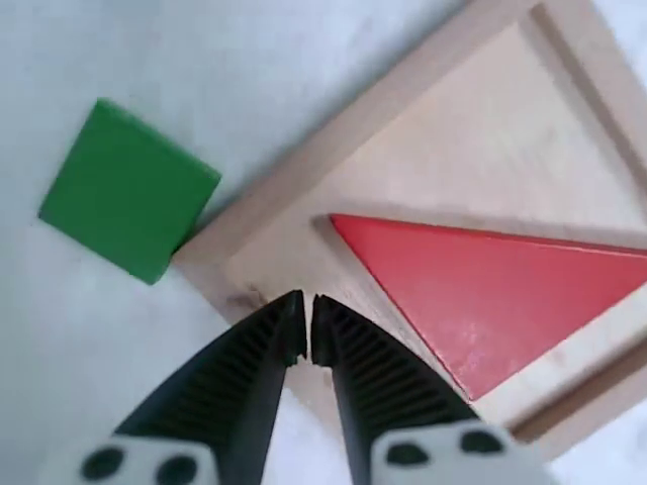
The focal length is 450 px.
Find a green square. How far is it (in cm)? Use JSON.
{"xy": [126, 189], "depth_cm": 12.6}
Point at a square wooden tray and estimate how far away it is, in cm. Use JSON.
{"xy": [345, 141], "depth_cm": 12.4}
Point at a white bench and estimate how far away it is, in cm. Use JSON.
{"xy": [61, 383], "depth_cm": 14.0}
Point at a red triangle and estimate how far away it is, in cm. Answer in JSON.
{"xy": [496, 304], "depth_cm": 13.4}
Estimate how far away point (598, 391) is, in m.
0.142
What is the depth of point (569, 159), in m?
0.126
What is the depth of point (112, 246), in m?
0.130
